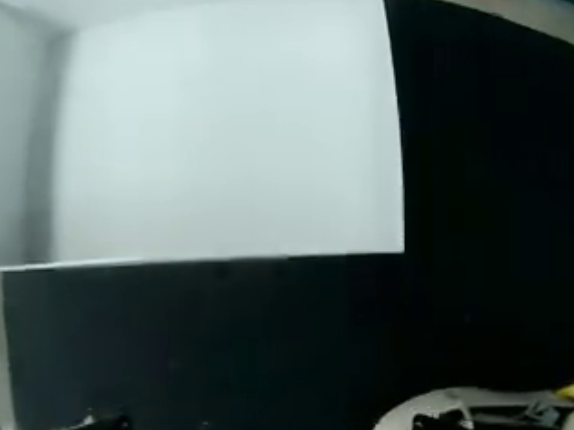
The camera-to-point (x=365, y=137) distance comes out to 0.363 metres.
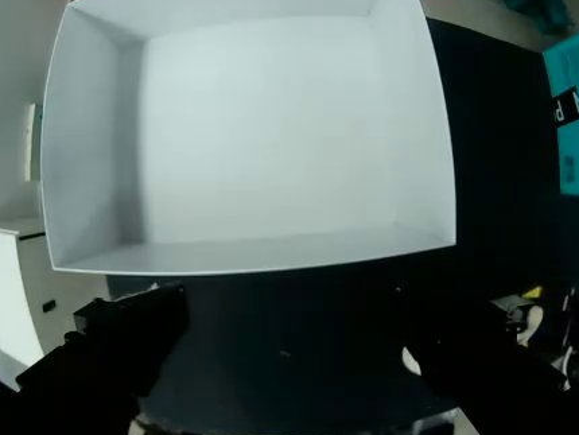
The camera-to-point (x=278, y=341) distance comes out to 0.363 metres.
